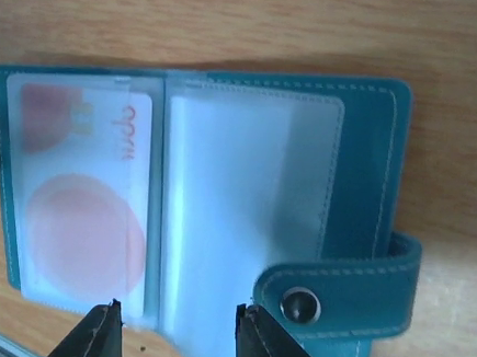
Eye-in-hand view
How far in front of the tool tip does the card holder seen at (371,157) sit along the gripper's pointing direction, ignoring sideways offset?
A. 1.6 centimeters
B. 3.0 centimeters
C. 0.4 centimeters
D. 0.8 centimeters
B.
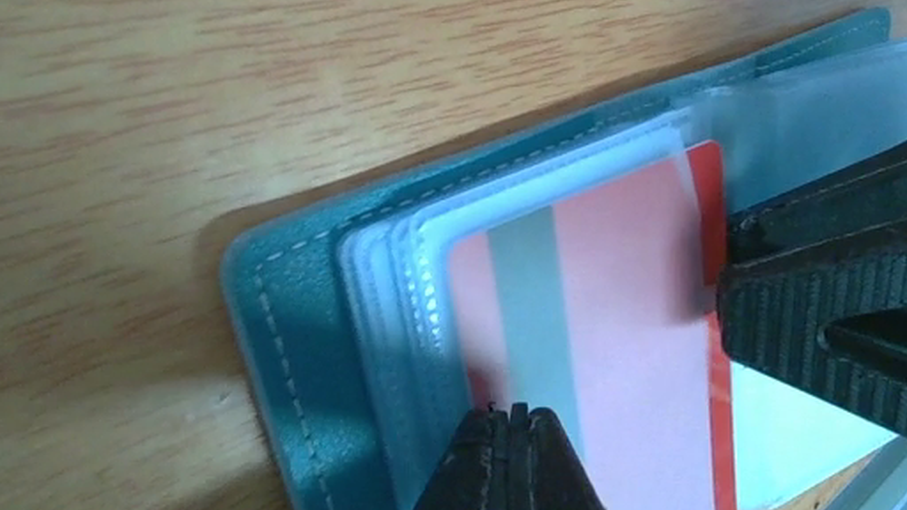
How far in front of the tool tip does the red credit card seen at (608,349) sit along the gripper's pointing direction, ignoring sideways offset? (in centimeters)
1.6 centimeters.
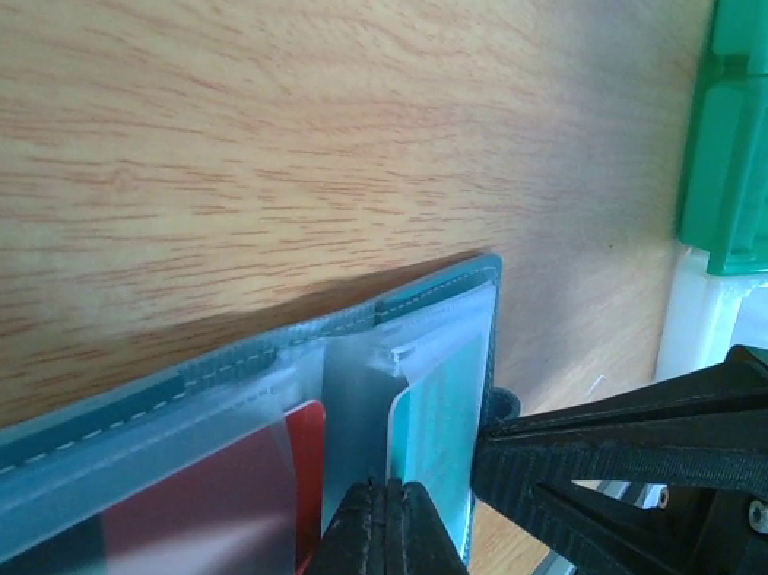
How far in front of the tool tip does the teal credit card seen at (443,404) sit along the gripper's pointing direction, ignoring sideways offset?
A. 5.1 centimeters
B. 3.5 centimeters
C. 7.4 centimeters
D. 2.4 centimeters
D.
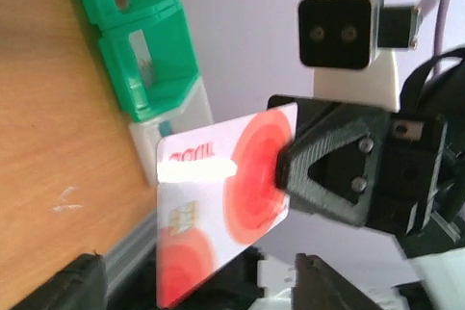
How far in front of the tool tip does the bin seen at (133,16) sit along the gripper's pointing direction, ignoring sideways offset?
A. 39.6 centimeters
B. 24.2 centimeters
A.
